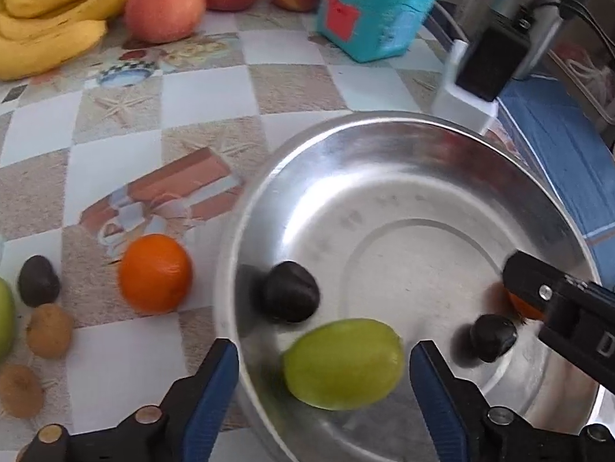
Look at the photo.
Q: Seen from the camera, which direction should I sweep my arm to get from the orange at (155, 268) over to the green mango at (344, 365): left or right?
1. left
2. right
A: 2
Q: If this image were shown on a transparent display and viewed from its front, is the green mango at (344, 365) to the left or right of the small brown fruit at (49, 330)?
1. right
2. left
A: 1
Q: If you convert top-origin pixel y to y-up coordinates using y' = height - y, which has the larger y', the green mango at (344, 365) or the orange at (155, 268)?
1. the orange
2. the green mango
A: 1
